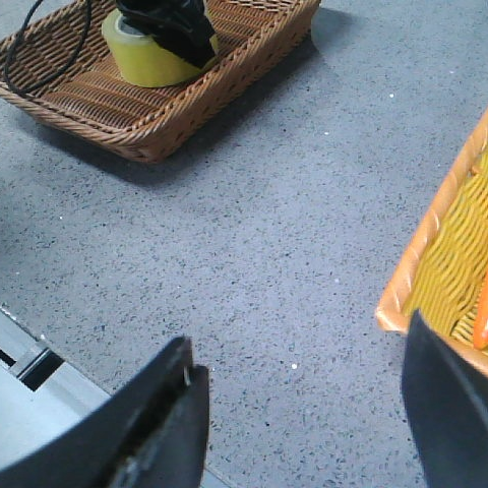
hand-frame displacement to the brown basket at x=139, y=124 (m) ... left by 0.126, up by 0.011, forward by 0.305
